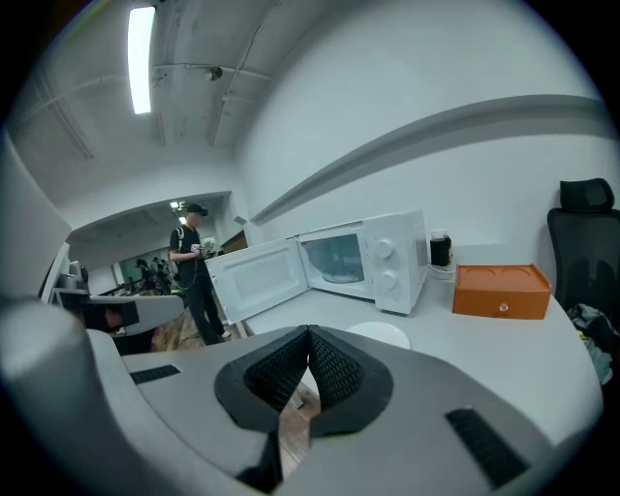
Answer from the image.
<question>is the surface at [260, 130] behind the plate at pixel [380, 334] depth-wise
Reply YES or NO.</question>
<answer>YES</answer>
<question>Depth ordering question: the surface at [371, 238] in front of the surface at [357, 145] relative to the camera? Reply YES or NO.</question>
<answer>YES</answer>
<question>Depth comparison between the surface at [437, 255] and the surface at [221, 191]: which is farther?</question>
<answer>The surface at [221, 191]</answer>
